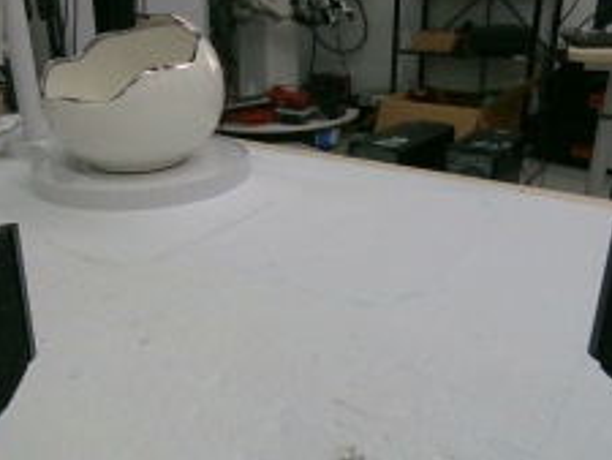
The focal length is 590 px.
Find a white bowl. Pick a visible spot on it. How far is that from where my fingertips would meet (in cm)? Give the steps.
Where the fingertips would meet: pixel (293, 257), depth ~ 11.2 cm
White bowl: pixel (134, 93), depth ~ 38.3 cm
Forward = object depth - fingertip depth = 38.3 - 11.2 = 27.1 cm
Right of the fingertips ~ -8.1 cm
Down from the fingertips ~ -9.0 cm
Total distance = sqrt(forward**2 + right**2 + down**2) = sqrt(27.1**2 + (-8.1)**2 + (-9.0)**2) = 29.7 cm
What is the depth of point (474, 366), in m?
0.220
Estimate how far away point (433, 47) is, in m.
2.958
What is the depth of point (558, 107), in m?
2.460
